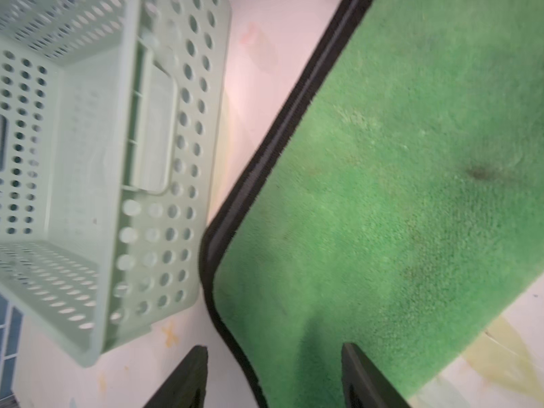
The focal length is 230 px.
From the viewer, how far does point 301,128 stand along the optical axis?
15.5cm

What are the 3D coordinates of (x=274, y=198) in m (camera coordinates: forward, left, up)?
(0.161, -0.002, 0.003)

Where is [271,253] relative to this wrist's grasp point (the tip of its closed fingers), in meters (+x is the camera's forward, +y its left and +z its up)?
(0.066, 0.002, 0.021)

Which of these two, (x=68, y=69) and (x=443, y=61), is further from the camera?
(x=68, y=69)

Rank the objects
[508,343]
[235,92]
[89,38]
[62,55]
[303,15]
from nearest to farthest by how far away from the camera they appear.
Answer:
[508,343] < [303,15] < [235,92] < [89,38] < [62,55]

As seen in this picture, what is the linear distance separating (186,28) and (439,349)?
22.5 cm

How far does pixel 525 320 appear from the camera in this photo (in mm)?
97

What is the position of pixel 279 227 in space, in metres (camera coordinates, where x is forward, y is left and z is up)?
(0.158, -0.005, -0.016)

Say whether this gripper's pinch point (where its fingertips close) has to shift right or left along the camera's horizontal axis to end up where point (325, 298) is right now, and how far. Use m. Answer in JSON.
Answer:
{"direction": "right", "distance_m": 0.031}

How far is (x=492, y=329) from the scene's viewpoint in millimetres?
102

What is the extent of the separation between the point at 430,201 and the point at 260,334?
0.134 metres

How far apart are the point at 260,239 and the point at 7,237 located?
326 mm

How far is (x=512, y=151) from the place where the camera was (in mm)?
104

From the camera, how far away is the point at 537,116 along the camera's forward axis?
0.101 m

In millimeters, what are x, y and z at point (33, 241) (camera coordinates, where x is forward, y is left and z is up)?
(295, 304, -45)

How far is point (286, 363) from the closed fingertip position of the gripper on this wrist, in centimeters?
7.2

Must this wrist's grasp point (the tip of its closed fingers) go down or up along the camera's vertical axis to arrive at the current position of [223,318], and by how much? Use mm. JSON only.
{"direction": "down", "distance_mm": 29}

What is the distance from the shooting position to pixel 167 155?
14.6cm

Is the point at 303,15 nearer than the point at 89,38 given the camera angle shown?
Yes

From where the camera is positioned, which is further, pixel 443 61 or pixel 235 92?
pixel 235 92

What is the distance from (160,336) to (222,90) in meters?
0.212

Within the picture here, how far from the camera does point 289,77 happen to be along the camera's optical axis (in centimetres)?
16.2

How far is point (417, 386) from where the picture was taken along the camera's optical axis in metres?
0.114

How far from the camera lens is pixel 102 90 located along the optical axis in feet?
0.906

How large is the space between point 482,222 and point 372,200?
5.0 cm

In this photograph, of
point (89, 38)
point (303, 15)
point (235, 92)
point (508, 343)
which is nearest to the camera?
point (508, 343)

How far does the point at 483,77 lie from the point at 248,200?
0.146 m
